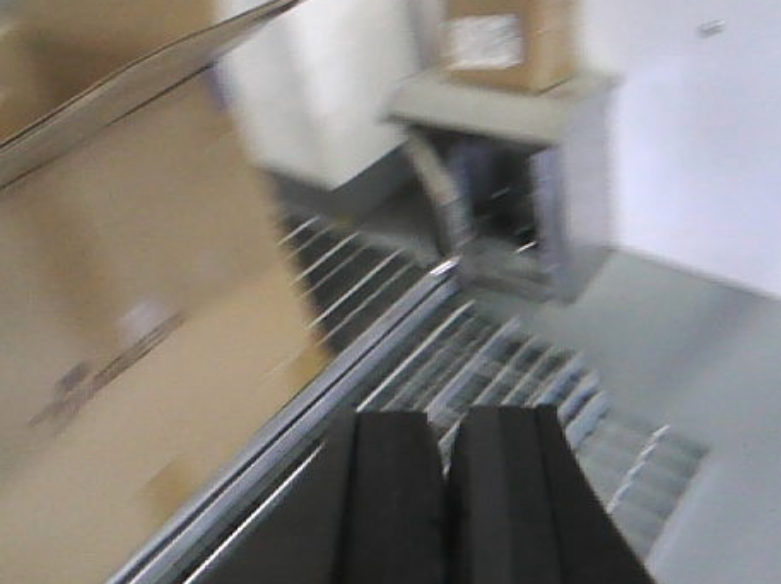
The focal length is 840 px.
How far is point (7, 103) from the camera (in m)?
1.086
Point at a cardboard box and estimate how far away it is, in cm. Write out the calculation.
Pixel: (508, 29)
Opposite edges: (445, 20), (575, 20)
Span in pixels = 575 - 445 = 130 px
True span ≈ 21.4 cm
Depth = focal length × true span / span in pixels = 840 × 21.4 / 130 = 138.3 cm
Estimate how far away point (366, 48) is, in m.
1.694
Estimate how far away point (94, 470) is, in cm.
86.7
